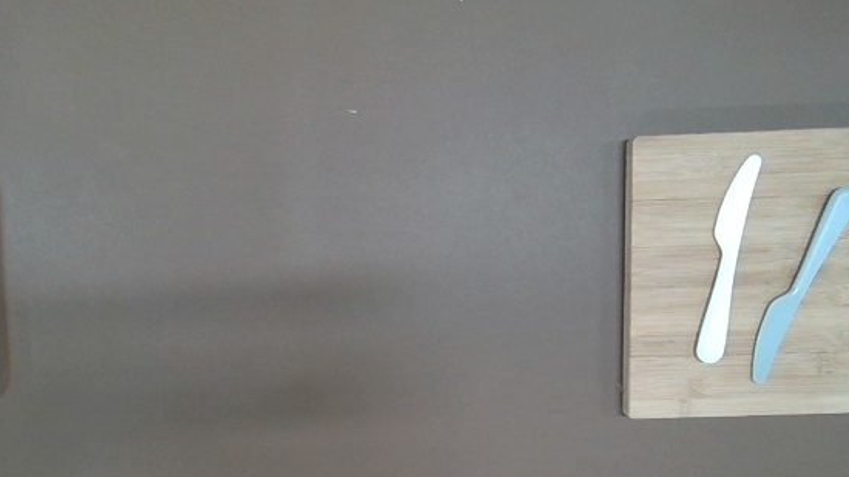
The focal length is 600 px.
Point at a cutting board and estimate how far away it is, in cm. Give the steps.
Position in the image: (828, 369)
Endpoints: (753, 133), (753, 414)
Size in pixels = 414 - 133 = 281 px
True size ~ 23.9 cm
Distance from the camera = focal length * true size / size in pixels = 600 * 23.9 / 281 = 51.0 cm
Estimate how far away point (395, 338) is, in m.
0.524
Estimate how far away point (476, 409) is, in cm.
53.1
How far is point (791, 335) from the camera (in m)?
0.509
